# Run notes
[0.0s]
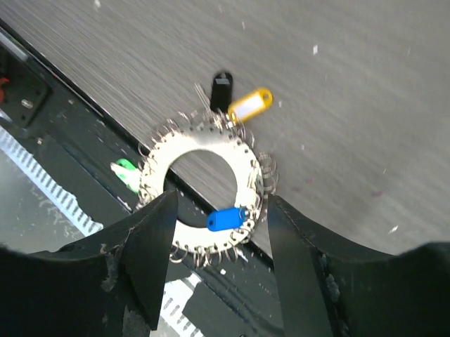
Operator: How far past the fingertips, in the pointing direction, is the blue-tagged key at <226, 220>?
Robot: The blue-tagged key at <226, 220>: 2.3 inches.
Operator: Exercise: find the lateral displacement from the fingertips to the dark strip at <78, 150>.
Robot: It comes to 7.3 inches left.
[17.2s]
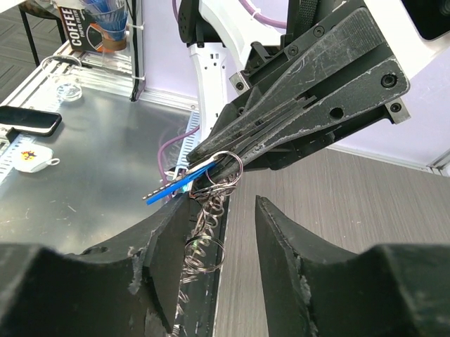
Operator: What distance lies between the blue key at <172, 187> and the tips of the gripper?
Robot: 1.3 inches.
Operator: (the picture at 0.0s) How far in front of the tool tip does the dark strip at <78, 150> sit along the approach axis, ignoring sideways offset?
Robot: Around 6.2 inches forward.
